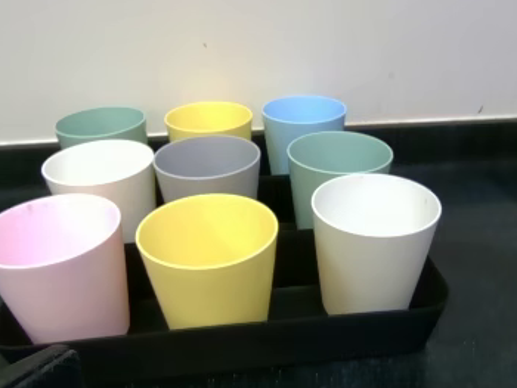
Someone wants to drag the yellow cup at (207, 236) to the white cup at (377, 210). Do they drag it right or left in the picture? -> right
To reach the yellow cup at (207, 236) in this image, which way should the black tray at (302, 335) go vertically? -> up
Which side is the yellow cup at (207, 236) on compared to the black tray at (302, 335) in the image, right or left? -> left
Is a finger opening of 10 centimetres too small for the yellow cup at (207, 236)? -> no
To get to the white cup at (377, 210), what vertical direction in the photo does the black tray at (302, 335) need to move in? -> up
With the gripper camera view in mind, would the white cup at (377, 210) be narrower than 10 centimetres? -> yes
